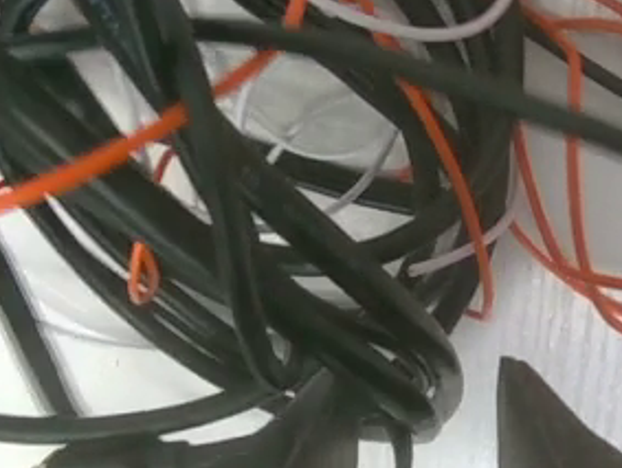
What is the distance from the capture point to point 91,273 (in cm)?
21.1

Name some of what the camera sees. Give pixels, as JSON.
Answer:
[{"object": "cables", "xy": [165, 82]}]

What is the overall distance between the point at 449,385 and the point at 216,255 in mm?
49

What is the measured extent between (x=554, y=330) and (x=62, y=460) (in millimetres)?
108

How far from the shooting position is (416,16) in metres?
0.167

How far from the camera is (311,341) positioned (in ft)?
0.385

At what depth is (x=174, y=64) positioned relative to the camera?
10.5 cm

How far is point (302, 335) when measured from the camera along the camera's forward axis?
11.6 cm

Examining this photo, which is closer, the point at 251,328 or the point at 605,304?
the point at 251,328

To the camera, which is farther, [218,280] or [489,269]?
[489,269]

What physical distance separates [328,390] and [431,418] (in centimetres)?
2.1

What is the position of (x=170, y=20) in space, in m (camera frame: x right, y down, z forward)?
(-0.016, -0.025, 0.106)

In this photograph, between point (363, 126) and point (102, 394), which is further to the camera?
point (102, 394)

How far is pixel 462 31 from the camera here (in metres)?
0.161

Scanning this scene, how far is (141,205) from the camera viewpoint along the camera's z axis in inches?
4.19

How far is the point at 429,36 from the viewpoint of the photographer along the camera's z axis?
0.163m

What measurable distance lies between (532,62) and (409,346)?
0.075 m

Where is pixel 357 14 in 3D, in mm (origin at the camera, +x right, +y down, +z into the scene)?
(9, -41, 164)
